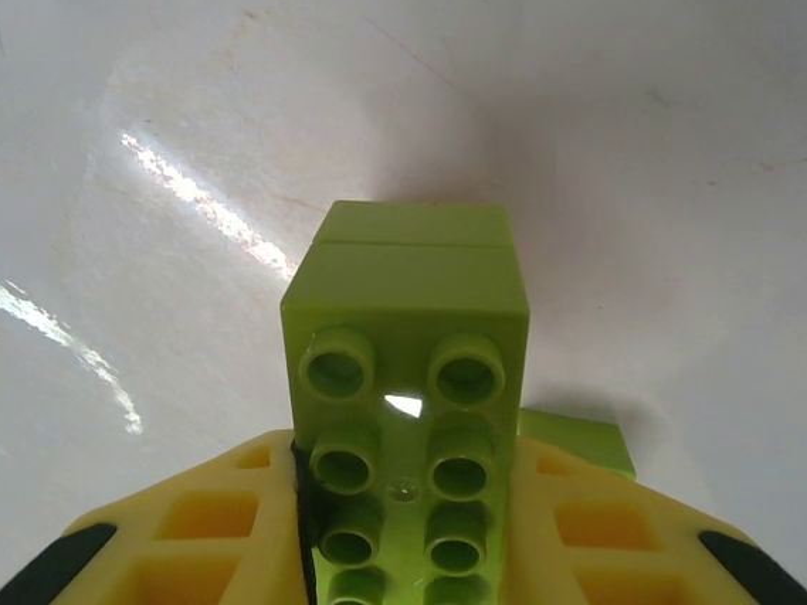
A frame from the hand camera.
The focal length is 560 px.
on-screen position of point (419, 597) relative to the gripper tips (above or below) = below
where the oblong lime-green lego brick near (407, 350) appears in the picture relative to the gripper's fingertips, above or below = above
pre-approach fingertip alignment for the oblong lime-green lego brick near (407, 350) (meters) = 0.000 right, 0.030 up
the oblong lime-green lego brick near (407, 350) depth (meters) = 0.071
